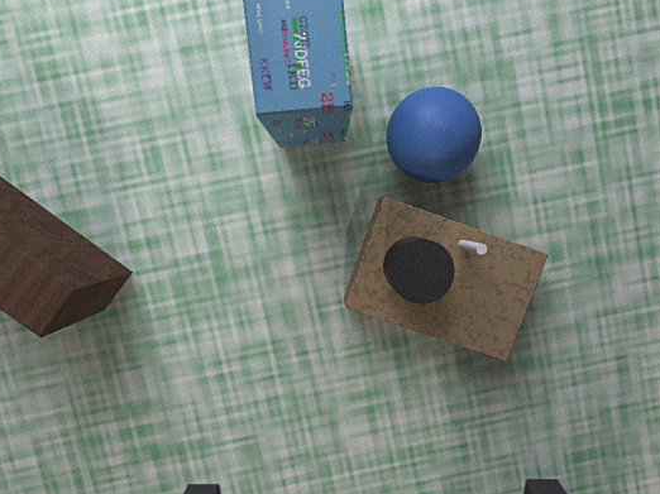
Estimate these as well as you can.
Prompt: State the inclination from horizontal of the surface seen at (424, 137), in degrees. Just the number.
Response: 24

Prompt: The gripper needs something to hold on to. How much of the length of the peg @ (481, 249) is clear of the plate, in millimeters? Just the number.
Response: 28

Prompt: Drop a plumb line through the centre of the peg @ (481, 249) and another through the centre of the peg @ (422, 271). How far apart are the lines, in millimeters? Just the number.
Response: 25

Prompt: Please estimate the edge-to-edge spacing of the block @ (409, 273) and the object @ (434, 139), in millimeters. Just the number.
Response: 12

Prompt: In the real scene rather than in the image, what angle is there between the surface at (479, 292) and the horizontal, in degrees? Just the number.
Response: 0

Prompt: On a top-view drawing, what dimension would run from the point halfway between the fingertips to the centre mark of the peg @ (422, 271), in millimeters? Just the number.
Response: 45

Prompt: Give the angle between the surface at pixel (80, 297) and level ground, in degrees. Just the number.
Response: 90

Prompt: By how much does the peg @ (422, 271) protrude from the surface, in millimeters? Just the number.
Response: 23

